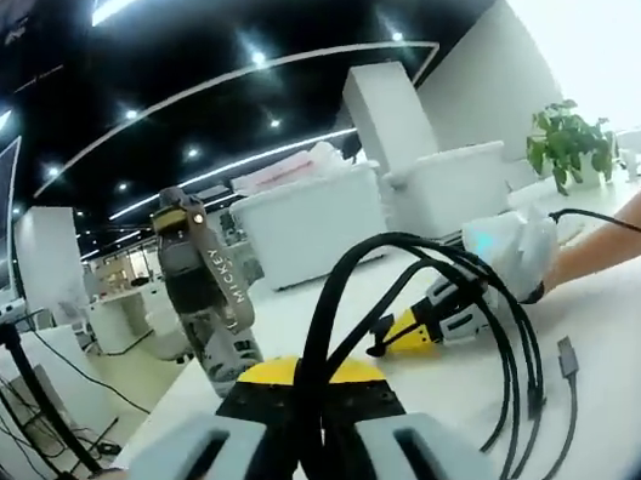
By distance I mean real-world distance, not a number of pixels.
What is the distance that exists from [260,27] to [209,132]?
2202mm

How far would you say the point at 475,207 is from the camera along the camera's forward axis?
2.283ft

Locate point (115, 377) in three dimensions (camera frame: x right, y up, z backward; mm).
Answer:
(-2032, -1419, -1667)

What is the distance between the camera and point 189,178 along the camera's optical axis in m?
4.68

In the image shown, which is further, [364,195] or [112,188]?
[112,188]

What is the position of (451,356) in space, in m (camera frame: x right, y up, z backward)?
(0.129, -0.116, -0.210)

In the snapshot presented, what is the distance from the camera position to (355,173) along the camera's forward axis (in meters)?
0.68

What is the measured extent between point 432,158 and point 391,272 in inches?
13.65

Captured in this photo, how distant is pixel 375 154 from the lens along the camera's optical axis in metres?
3.03

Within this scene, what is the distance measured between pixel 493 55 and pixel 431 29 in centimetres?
87.3

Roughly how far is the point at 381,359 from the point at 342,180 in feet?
1.68

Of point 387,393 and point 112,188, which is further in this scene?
point 112,188

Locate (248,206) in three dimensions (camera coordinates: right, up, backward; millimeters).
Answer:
(-194, 89, -665)

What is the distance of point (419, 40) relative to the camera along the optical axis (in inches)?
96.29

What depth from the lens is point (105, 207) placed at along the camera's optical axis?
3993 mm

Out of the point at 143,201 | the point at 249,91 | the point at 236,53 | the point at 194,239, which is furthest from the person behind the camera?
the point at 143,201

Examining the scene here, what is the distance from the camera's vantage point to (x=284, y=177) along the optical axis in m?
0.71

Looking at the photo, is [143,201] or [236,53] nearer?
[236,53]

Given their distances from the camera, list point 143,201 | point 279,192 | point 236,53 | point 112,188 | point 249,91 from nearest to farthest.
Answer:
point 279,192
point 236,53
point 249,91
point 112,188
point 143,201

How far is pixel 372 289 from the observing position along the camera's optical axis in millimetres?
502

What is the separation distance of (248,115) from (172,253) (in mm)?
4084

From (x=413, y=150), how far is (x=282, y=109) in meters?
2.27

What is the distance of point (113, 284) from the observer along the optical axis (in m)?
2.87
